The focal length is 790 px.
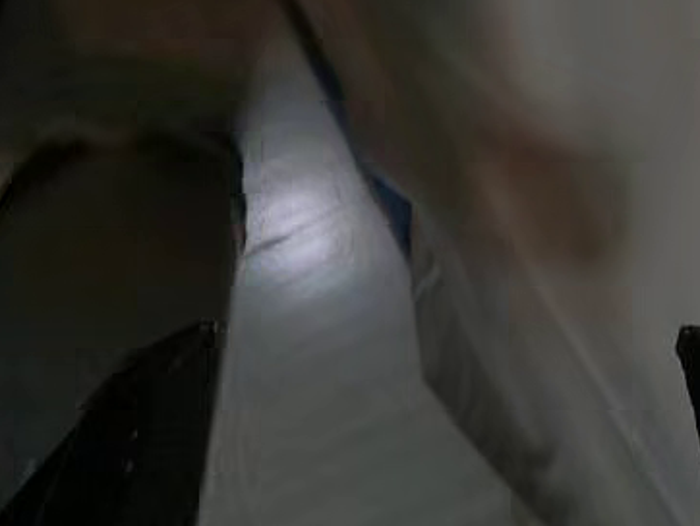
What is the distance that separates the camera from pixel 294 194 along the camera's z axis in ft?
2.102

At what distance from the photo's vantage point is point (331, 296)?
67.7 cm

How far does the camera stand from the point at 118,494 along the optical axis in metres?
0.076

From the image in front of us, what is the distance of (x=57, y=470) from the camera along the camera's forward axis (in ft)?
0.255

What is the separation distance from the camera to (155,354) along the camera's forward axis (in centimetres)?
9.7
